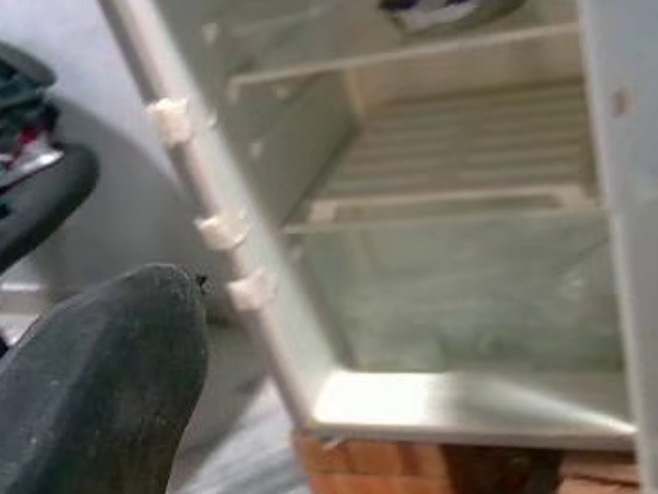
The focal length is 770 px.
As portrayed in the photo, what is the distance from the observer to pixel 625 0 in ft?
1.332

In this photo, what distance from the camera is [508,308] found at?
2.808ft

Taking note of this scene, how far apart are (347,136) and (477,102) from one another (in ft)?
0.590

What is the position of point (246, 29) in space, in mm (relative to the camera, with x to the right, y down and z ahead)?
(-80, -211, 760)

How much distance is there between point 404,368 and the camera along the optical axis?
3.168 feet

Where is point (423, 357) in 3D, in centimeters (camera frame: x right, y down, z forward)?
(11.6, 13.7, 94.2)

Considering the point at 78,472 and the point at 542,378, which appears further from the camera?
the point at 542,378

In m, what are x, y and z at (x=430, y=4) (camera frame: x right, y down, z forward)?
(0.096, -0.227, 0.720)

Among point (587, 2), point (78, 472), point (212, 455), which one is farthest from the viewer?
point (212, 455)

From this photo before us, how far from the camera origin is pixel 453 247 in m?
0.830

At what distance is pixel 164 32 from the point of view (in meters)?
0.730

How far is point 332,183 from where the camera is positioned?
0.894 meters

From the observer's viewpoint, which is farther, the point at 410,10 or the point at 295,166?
the point at 295,166

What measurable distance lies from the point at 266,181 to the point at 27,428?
810 mm

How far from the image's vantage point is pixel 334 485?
3.406 feet

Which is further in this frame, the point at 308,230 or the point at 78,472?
the point at 308,230

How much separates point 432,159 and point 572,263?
0.646ft

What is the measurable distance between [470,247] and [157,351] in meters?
0.758

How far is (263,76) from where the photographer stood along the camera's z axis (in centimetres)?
78.9

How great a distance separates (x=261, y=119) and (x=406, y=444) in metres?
0.427

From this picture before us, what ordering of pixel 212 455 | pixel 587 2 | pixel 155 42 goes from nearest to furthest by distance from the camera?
pixel 587 2, pixel 155 42, pixel 212 455

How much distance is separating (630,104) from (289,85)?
0.541 metres

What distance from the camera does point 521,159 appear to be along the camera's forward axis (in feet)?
2.657
